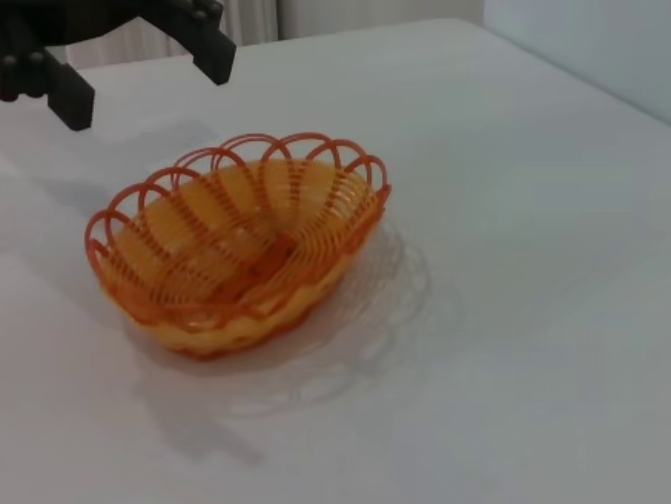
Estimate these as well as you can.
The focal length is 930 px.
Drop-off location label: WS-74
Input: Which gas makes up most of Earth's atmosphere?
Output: Nitrogen
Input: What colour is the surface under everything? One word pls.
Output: White
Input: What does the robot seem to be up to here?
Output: It looks like the open gripper is hovering near a basket, maybe to pick it up or put something in it.
Input: I want to know how far the basket seen at column 237, row 240 is from the camera. Give it in centimeters. Answer in JSON.
Output: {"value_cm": 50.6}
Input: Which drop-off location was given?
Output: WS-74
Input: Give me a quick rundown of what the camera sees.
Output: An empty oval woven basket in orange and yellow, with a looped rim, sits on a plain white surface. Two dark gripper fingers reach in from the top left. There's a pale wall or panel on the right and a ridged, light-coloured background at the top.
